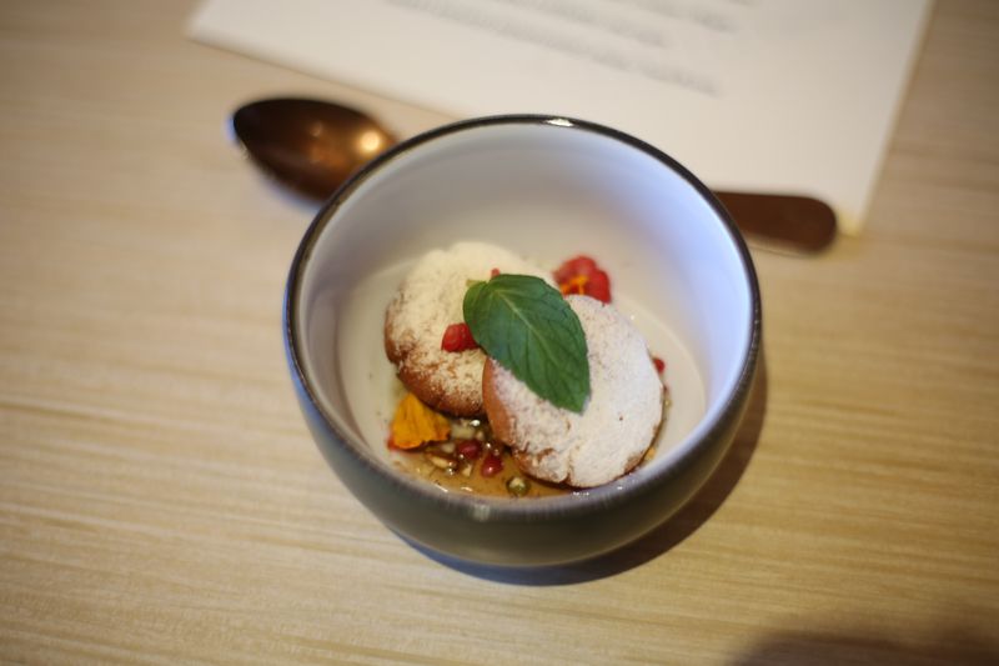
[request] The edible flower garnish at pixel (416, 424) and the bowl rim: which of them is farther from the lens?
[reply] The farther one is the edible flower garnish.
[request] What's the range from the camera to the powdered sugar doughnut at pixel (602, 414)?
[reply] It's 255 mm away.
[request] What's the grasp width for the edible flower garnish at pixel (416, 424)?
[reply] Maybe 15 mm.
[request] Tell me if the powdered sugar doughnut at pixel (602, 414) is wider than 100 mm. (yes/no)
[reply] no
